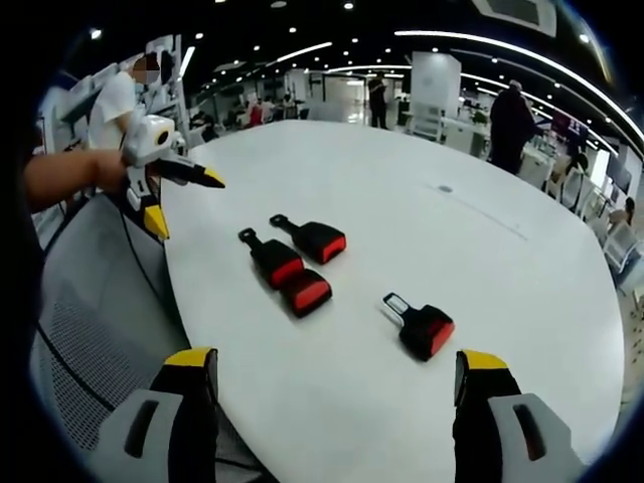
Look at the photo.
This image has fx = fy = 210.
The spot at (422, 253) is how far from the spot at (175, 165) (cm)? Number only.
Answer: 42.0
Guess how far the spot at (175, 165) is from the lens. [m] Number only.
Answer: 0.256
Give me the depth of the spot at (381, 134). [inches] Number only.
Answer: 40.5
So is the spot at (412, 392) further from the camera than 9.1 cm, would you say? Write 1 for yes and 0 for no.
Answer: 1
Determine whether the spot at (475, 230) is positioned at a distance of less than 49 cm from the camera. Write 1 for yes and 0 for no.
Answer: 1
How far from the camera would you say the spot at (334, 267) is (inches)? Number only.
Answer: 11.9
